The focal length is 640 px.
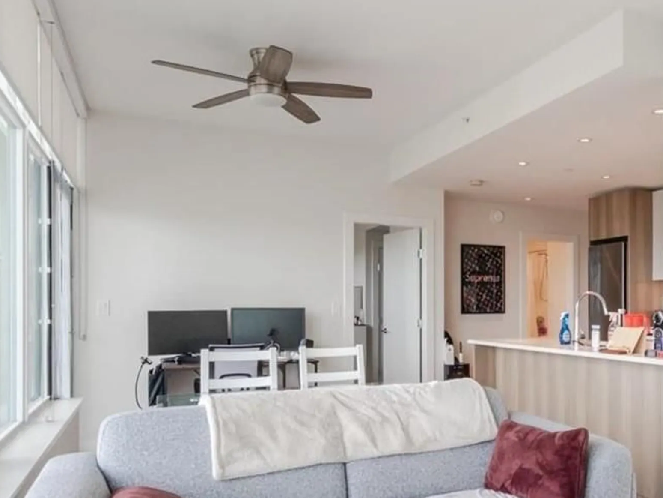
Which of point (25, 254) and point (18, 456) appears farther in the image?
point (25, 254)

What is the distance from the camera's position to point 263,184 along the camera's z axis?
20.6 ft

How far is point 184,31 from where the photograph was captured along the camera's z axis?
397cm

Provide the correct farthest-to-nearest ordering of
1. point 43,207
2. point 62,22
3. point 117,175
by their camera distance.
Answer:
point 117,175
point 43,207
point 62,22

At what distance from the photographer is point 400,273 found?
6943mm

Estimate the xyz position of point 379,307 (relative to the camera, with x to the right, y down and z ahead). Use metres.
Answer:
(0.63, 0.66, 7.38)

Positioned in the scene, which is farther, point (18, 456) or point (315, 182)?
point (315, 182)

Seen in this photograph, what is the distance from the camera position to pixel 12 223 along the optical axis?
12.6 ft

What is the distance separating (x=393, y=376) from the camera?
22.5ft

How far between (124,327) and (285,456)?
3.68 meters

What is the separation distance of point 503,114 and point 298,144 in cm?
253

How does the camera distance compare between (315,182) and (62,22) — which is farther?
(315,182)

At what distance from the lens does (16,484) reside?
8.71ft

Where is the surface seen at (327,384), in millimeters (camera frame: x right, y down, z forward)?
(43, 968, 4750)

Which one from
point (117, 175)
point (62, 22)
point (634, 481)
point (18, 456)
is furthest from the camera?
point (117, 175)

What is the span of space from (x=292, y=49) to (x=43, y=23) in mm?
1224

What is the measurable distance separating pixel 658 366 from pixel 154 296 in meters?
4.22

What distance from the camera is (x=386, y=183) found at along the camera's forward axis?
6.60 meters

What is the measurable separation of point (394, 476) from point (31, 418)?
7.77ft

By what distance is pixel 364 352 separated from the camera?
611 centimetres

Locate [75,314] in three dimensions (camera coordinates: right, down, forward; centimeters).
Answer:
(-184, 52, 578)

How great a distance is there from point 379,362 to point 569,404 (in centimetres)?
308

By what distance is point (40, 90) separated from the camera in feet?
12.5
